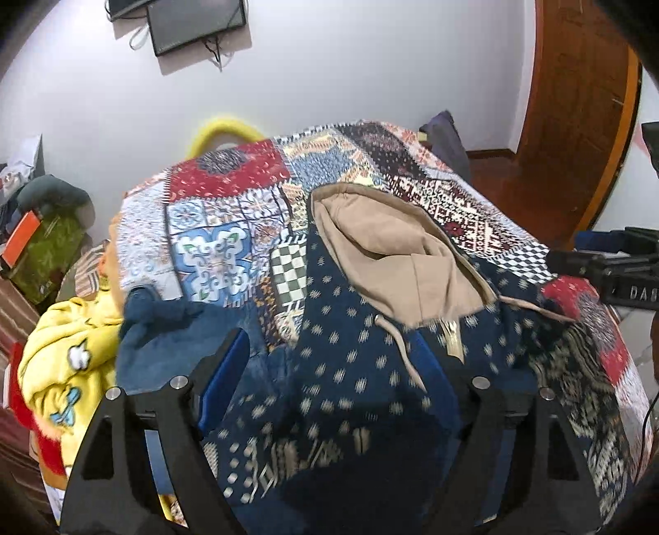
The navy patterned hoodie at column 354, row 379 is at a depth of 207 millimetres.
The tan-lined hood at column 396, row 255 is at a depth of 287 millimetres.
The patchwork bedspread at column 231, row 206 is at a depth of 408 millimetres.
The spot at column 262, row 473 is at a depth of 165 millimetres.
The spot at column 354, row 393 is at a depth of 198 millimetres.
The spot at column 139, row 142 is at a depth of 838 millimetres.
